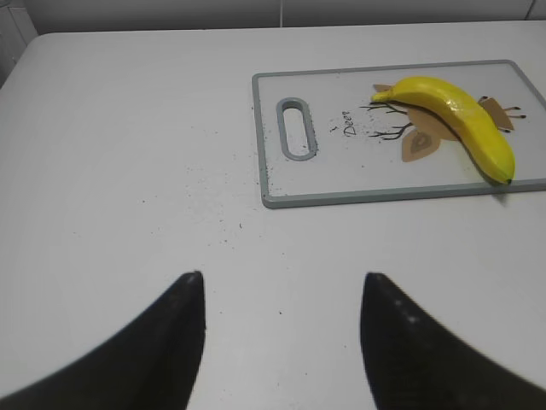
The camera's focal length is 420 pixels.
| front-most of the grey-rimmed white plastic cutting board near (x=273, y=198), point (x=70, y=102) | grey-rimmed white plastic cutting board near (x=273, y=198) |
| point (x=112, y=166) depth (from camera) (millimeters) | 469 |
| point (x=180, y=200) depth estimate (millimeters) | 438 |
| point (x=507, y=14) camera distance (millimeters) | 686 |
| viewer distance to point (x=241, y=14) (millimeters) | 679 |
| point (x=409, y=118) distance from lens (millimeters) | 509 |
